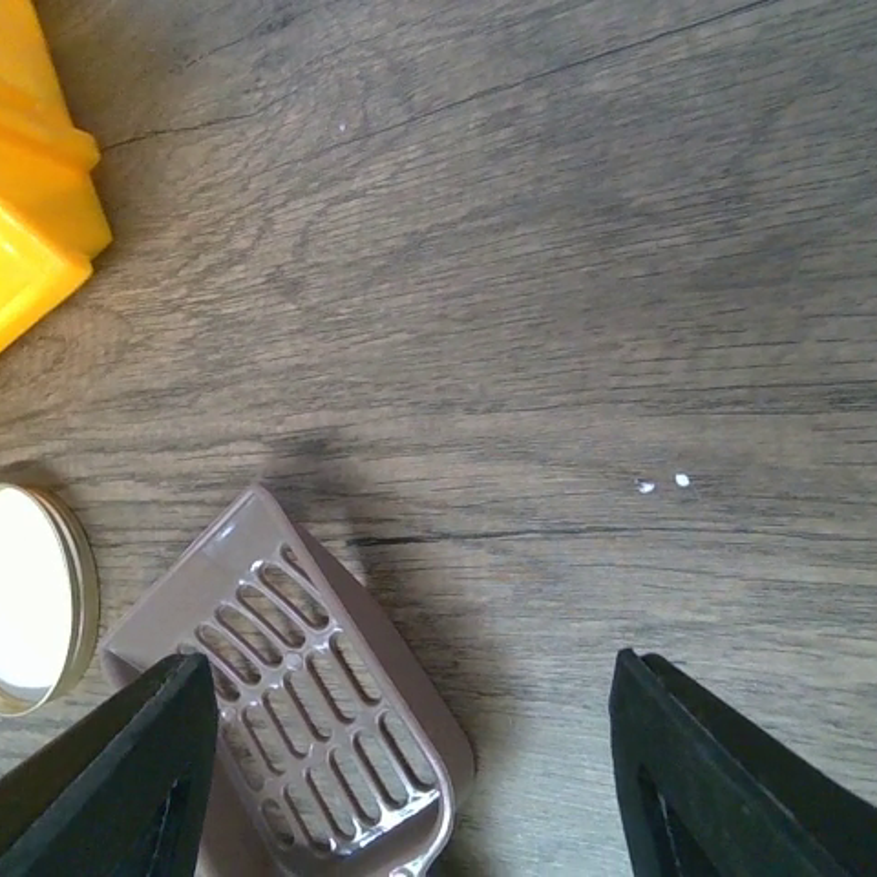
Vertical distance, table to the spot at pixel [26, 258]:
1.4 inches
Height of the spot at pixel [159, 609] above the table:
0.8 inches
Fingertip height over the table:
3.2 inches
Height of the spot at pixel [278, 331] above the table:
0.0 inches
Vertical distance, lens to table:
6.5 inches
